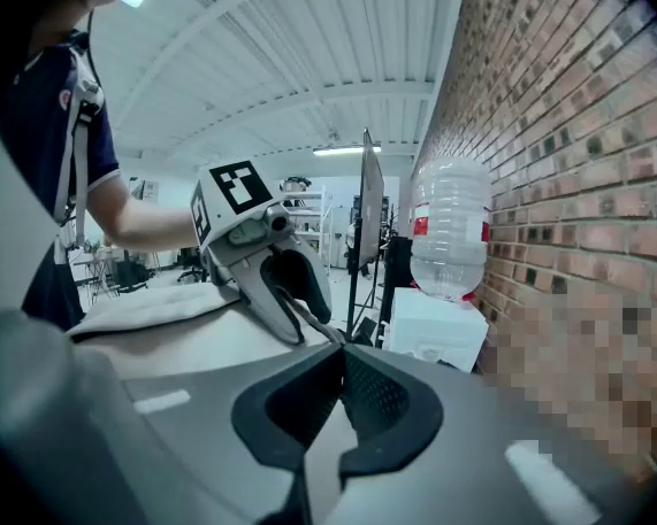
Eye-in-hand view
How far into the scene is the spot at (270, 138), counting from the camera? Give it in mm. 2936
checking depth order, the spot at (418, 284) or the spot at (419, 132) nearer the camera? spot at (418, 284)
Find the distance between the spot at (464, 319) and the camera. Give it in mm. 387
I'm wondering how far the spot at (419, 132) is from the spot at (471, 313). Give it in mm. 3110
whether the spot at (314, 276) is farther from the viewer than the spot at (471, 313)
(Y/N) N
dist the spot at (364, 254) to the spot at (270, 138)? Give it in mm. 3319
